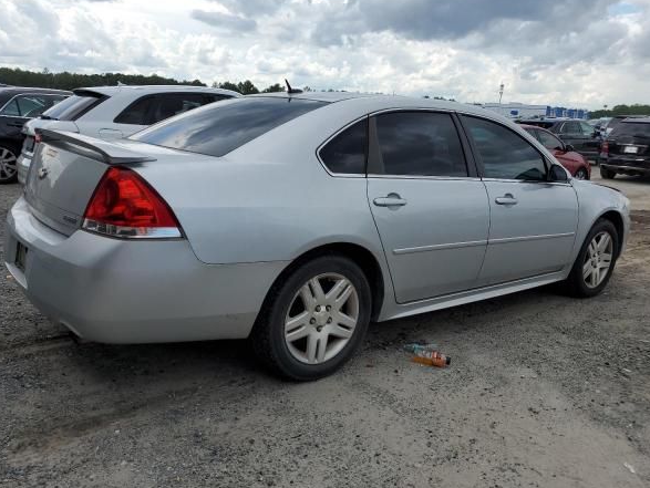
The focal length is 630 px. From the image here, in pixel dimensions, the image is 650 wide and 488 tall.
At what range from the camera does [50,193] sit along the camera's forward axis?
3.27m

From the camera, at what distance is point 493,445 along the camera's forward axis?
292cm

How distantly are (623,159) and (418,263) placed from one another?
1445cm

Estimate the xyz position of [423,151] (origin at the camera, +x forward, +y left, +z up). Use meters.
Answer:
(3.97, -0.62, 0.59)

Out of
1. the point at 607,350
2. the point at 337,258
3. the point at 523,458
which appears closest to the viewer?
the point at 523,458

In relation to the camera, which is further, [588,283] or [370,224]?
[588,283]

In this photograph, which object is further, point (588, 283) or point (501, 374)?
point (588, 283)

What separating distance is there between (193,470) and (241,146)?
1628 mm

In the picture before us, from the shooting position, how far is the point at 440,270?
3953 millimetres

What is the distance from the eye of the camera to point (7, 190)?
9600 mm

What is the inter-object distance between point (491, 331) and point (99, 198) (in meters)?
2.85

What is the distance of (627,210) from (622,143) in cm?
1193

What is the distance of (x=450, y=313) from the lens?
4.81 meters

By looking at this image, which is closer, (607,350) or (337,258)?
(337,258)

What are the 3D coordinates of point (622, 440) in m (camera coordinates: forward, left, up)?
(3.02, -1.44, -0.96)

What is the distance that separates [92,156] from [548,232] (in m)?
3.28

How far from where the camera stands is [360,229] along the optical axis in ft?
11.2

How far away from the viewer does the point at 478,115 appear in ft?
14.6

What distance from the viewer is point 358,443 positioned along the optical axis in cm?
287

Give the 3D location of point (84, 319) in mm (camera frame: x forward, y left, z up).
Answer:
(2829, 1086, -341)

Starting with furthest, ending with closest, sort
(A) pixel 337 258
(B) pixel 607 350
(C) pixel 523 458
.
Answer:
(B) pixel 607 350
(A) pixel 337 258
(C) pixel 523 458

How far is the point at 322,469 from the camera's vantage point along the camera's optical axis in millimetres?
2653

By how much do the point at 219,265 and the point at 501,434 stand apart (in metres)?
1.58
